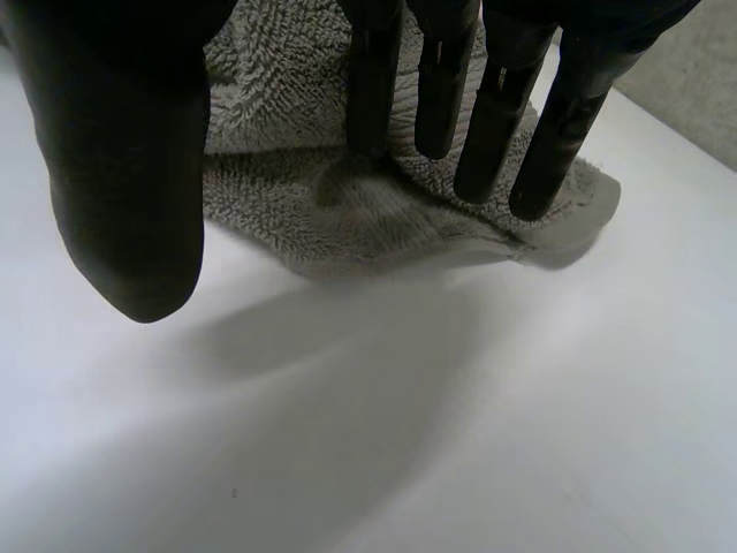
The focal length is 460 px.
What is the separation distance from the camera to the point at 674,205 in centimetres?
38.8

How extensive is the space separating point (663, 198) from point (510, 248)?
0.649ft

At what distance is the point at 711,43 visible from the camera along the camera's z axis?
0.514m

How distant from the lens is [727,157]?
1.742 ft

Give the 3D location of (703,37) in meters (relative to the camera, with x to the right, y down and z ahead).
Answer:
(0.390, -0.271, 0.518)

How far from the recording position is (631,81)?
0.580m

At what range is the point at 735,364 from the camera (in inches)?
11.33

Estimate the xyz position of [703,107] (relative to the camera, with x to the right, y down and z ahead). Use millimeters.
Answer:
(403, -197, 535)

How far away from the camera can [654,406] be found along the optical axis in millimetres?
257

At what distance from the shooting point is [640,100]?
0.579 metres

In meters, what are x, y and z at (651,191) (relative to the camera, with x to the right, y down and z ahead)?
(0.249, -0.070, 0.390)

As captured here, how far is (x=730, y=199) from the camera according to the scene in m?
0.443

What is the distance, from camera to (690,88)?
53.9 centimetres
